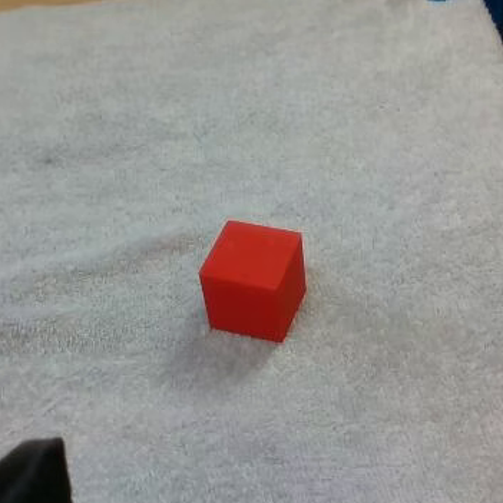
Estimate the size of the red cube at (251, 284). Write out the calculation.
Physical span ≈ 5.4 cm
Edges: (243, 334), (262, 225)
Span in the image = √((262 − 243)² + (334 − 225)²) = 111 px
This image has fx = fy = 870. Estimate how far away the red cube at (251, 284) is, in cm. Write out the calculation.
Depth = focal length × physical span ÷ span in the image = 870 × 5.4 ÷ 111 = 42.3 cm
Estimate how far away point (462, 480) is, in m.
0.36
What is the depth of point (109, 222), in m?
0.49
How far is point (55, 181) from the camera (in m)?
0.52
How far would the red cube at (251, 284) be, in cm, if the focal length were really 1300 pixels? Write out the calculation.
Depth = focal length × physical span ÷ span in the image = 1300 × 5.4 ÷ 111 = 63.2 cm
